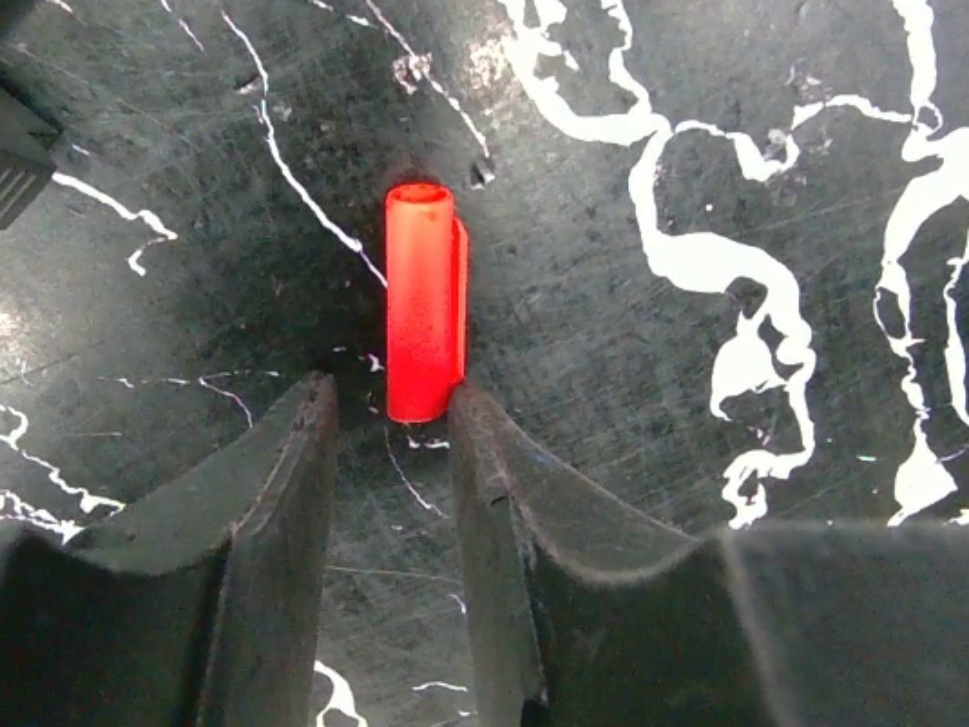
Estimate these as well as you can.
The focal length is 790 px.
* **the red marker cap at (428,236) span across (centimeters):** 1.4
